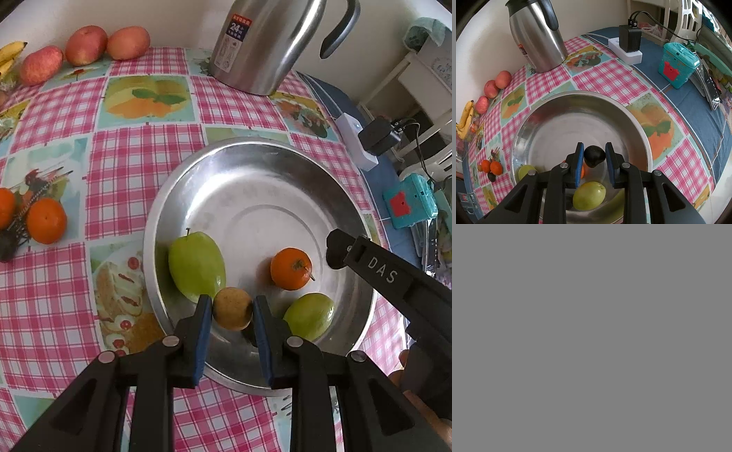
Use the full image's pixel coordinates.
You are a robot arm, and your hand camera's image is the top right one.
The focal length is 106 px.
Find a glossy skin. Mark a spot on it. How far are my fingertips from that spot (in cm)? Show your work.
Where the fingertips would meet: at (594, 147), depth ≈ 12.9 cm
Glossy skin: at (594, 156), depth ≈ 11.1 cm
Forward = object depth - fingertip depth = 11.1 - 12.9 = -1.8 cm
Right of the fingertips ≈ 0.0 cm
Down from the fingertips ≈ 0.5 cm
Total distance = √(forward² + right² + down²) = √((-1.8)² + 0.0² + 0.5²) = 1.9 cm
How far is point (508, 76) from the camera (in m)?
0.274
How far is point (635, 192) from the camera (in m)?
0.049
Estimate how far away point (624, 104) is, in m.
0.186
